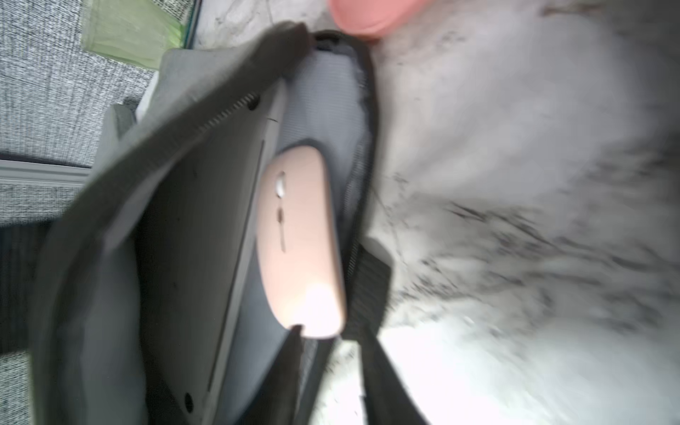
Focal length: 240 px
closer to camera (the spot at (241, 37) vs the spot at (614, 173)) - The spot at (614, 173).
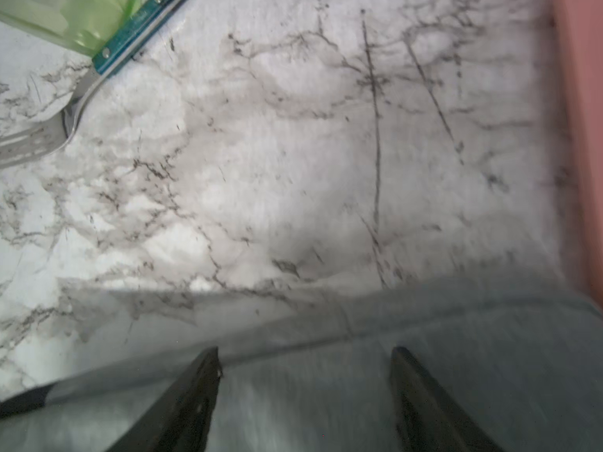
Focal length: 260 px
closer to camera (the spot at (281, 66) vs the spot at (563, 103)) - The spot at (563, 103).
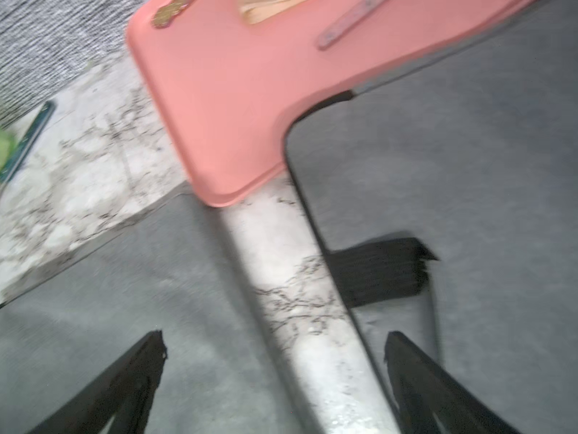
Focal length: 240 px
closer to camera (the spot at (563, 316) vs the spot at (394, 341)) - The spot at (394, 341).
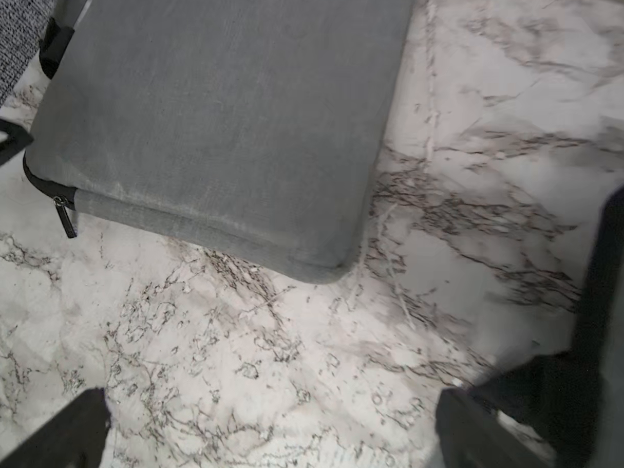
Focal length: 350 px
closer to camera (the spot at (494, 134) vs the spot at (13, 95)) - The spot at (494, 134).
